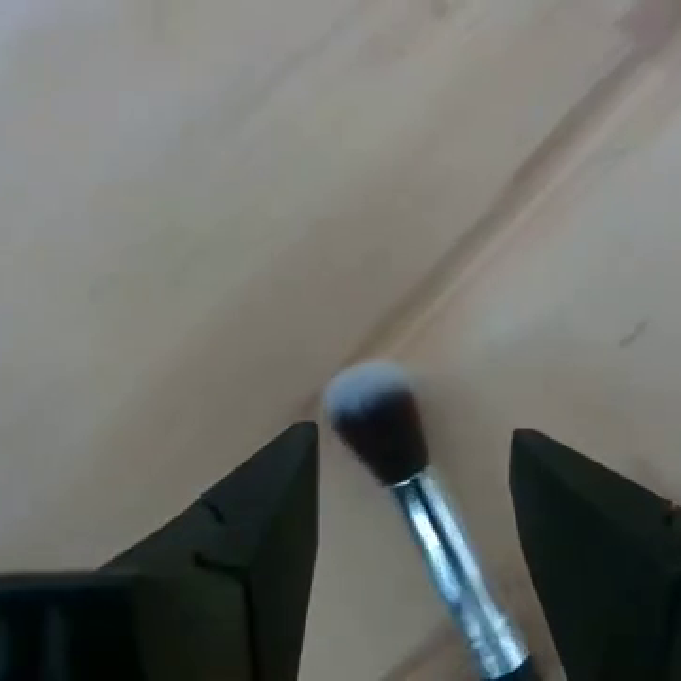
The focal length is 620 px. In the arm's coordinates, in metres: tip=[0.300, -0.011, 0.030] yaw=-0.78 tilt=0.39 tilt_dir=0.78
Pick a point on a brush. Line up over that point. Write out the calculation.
Brush: at (371, 409)
Where the gripper would land: (413, 439)
Gap right in the image: about -0.009 m
Gap up in the image: about 0.006 m
Image right, in the arm's axes = (cos(yaw), sin(yaw)) = (cos(-0.78), sin(-0.78)) = (0.711, -0.703)
Image up, in the arm's axes = (-sin(yaw), cos(yaw)) = (0.703, 0.711)
Move = gap right * image right + gap up * image up = -0.009 * (0.711, -0.703) + 0.006 * (0.703, 0.711) = (-0.002, 0.011) m
Goal = tip + move = (0.300, -0.011) + (-0.002, 0.011) = (0.298, 0.000) m
Distance to move = sqrt((-0.002)^2 + 0.011^2) = 0.011 m
Already lined up (within 0.02 m)? 0.011 < 0.02, so yes
